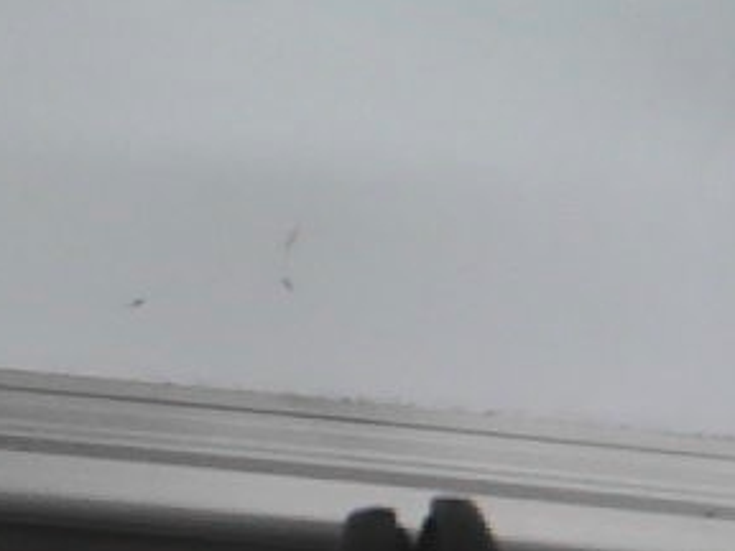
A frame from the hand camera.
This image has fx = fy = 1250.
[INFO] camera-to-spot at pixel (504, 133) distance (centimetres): 20.4
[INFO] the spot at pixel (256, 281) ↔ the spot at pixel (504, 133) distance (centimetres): 4.7
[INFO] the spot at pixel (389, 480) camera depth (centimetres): 19.1
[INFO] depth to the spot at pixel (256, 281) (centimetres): 20.6
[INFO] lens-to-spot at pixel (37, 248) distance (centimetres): 20.5
